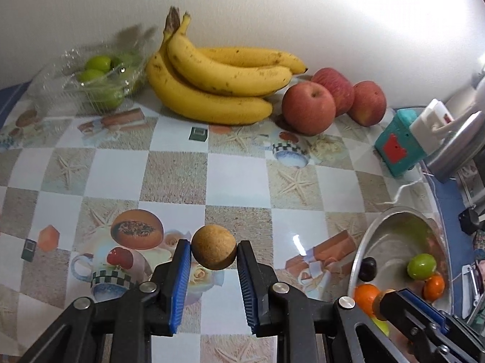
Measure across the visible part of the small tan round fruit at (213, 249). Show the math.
Real size ≈ 2.6 cm
Endpoints: (210, 269), (217, 224)
Size in the image = sqrt((217 - 210)^2 + (269 - 224)^2) = 46 px
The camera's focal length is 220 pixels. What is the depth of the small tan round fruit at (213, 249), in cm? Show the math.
Distance = focal length * real size / size in the image = 220 * 2.6 / 46 = 12.4 cm
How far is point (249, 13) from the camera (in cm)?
25.9
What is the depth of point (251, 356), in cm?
15.2
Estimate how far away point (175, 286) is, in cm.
8.2
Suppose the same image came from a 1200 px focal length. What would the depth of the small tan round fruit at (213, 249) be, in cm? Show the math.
Distance = focal length * real size / size in the image = 1200 * 2.6 / 46 = 67.8 cm
